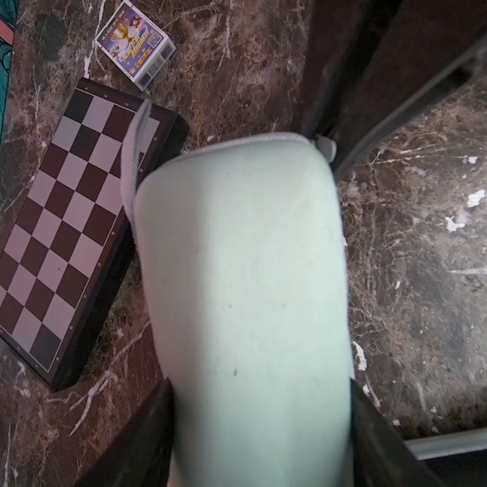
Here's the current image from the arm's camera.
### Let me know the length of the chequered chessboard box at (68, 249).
It comes to about 0.281 meters.

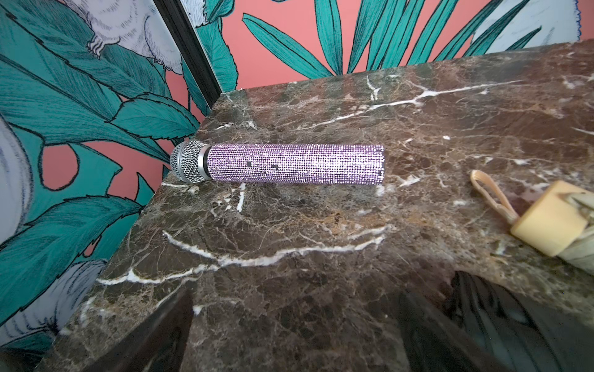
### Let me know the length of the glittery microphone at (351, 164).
It comes to about 0.228 meters.

